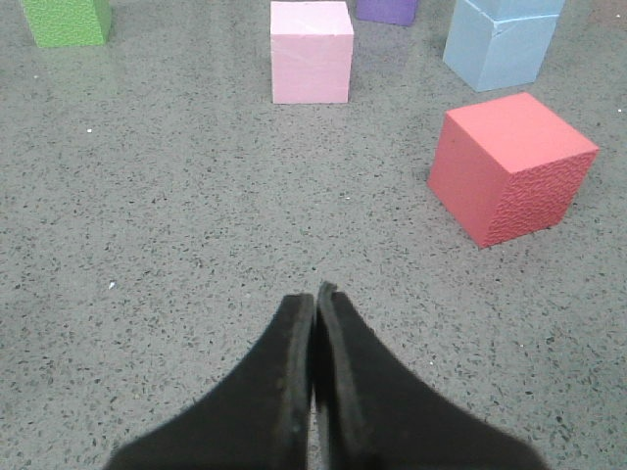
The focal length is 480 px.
distance from camera to the spot at pixel x=524, y=287 (centimeters): 27
estimated 3D distance, the spot at pixel x=384, y=308 to the spot at pixel x=524, y=287 (centimeters): 8
the spot at pixel x=473, y=153 → the spot at pixel x=54, y=209 length (centimeters): 26
lens-to-spot at pixel x=384, y=308 distance (centimeters): 26
depth to the spot at pixel x=253, y=121 (centimeters): 38
the spot at pixel x=280, y=404 observed depth (centimeters): 7
